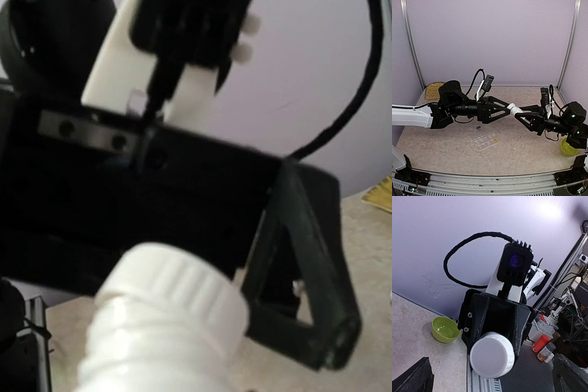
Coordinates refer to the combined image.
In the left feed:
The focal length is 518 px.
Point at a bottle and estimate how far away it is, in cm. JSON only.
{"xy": [168, 327], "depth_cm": 8.7}
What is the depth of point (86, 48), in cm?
24.3
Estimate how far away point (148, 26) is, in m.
0.17
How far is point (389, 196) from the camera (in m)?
0.76
